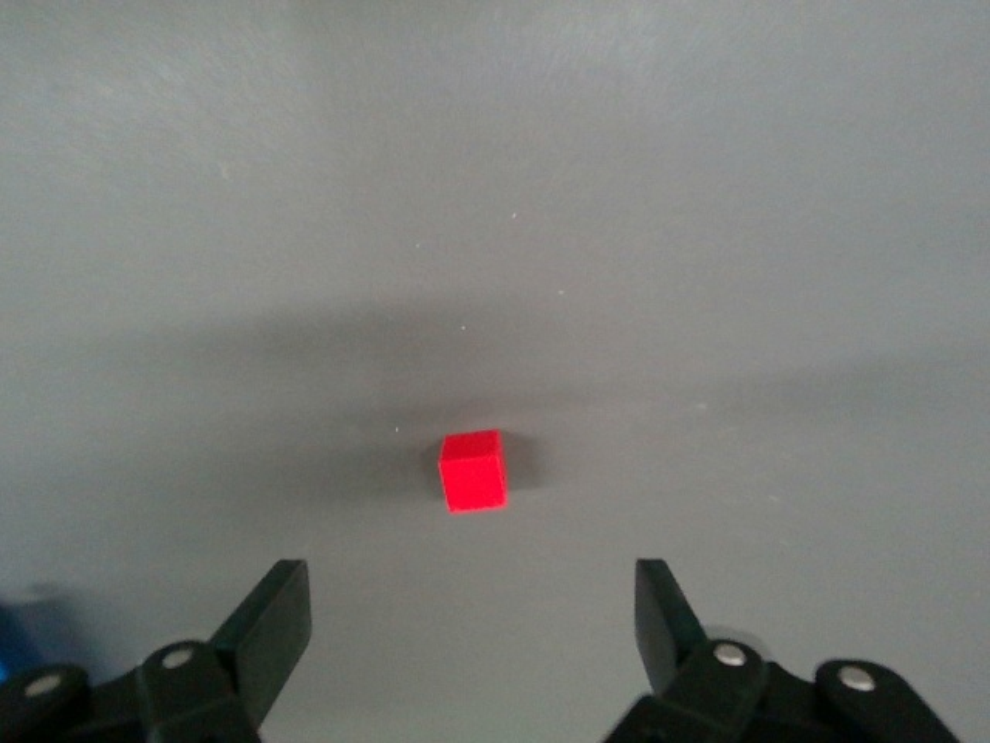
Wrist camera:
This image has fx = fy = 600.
Hey, how wide's the red cube in centimetres? Digits only.
=> 3.6
Estimate the camera's range to the red cube. [centimetres] Digits only.
=> 34.2
